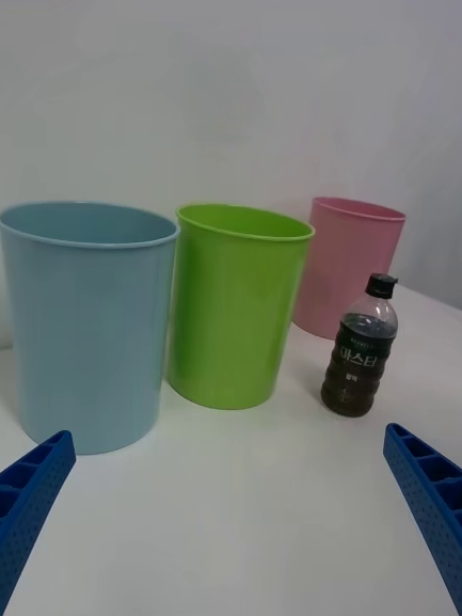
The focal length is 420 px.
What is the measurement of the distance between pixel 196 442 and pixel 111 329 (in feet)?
0.511

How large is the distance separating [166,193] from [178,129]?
0.083 metres

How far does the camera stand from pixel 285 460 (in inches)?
16.25

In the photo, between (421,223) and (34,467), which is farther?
(421,223)

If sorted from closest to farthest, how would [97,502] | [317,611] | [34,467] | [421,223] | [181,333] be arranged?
[34,467], [317,611], [97,502], [181,333], [421,223]

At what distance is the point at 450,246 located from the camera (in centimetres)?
115.8

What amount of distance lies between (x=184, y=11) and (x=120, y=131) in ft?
0.509

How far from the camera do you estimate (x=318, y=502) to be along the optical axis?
0.367 metres

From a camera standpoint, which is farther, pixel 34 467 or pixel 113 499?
pixel 113 499

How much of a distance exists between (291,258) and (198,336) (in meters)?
0.131

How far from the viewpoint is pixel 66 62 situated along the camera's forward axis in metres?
0.449

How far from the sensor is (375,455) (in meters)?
0.427

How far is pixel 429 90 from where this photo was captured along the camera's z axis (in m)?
0.821

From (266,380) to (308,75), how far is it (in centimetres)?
46.3

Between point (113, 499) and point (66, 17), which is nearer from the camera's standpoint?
point (113, 499)

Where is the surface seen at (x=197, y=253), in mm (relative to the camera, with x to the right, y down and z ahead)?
(-34, -56, 433)

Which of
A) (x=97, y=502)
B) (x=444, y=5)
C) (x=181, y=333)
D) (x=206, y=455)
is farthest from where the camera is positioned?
(x=444, y=5)

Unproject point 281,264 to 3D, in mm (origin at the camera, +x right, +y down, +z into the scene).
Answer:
(50, -44, 420)

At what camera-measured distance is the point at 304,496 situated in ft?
1.218

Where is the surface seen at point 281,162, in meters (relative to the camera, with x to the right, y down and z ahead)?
(0.080, -0.231, 0.674)

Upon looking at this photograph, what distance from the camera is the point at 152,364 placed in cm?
39.6

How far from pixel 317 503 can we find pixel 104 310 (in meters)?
0.250

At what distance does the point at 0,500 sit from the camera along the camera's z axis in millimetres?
114
